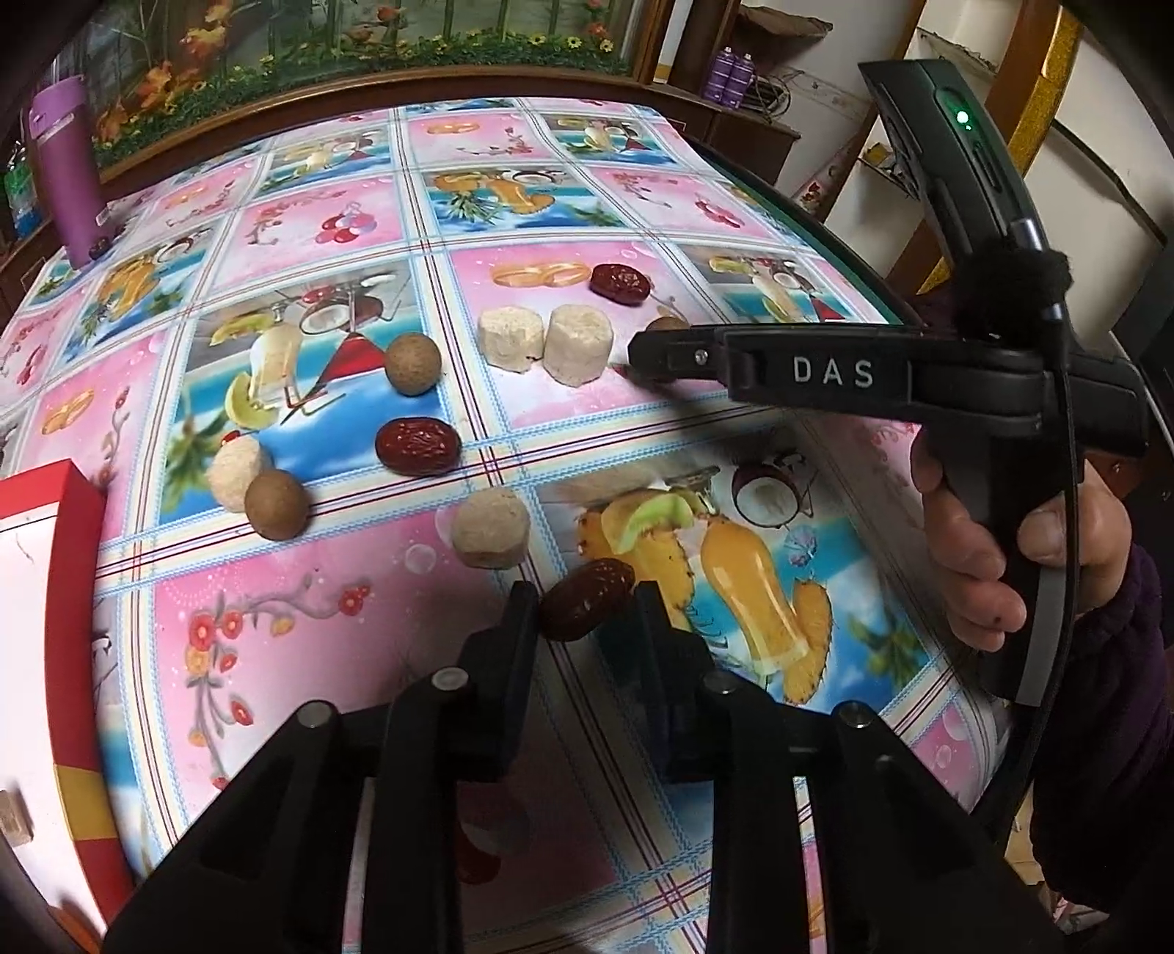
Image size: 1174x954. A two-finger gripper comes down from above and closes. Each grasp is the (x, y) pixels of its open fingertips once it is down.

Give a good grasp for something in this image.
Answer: [[573, 280], [664, 305]]

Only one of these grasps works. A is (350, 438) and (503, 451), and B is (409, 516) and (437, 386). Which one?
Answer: A

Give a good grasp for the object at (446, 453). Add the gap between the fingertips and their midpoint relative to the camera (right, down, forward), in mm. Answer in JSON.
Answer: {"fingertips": [[412, 507], [430, 412]], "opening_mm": 37, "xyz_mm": [-52, -9, 140]}

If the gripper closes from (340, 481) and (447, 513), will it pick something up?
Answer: No

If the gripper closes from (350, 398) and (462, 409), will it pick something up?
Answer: No

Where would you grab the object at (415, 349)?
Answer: [[360, 386], [470, 367]]

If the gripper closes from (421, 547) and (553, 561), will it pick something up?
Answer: Yes

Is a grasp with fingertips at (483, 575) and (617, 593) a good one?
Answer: No

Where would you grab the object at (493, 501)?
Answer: [[415, 533], [562, 534]]

